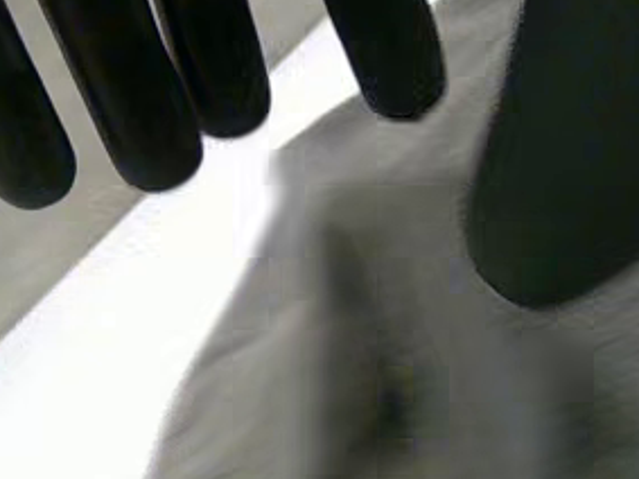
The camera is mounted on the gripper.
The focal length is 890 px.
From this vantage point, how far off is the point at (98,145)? 71.4 cm.
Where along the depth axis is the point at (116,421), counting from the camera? 47.3 cm.
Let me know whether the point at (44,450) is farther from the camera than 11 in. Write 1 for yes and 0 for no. 1
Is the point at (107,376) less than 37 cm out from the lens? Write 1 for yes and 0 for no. 0
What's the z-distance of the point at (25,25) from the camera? 68.0 cm.
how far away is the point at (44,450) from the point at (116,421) 6.0 cm.
